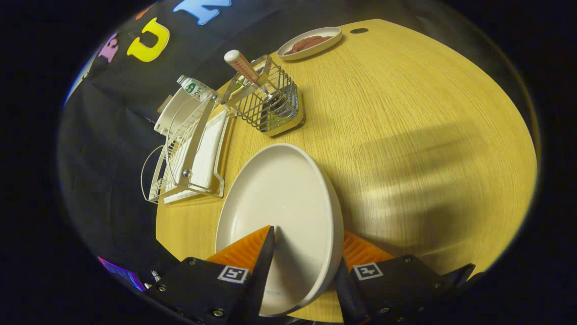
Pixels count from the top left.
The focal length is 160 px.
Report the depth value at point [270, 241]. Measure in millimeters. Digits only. 122
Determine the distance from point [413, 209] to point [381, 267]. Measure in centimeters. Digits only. 7.8
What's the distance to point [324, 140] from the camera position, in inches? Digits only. 7.6
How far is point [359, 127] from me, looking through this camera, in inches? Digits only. 6.8
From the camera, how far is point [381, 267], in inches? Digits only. 2.3
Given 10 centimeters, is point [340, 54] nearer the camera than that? Nope
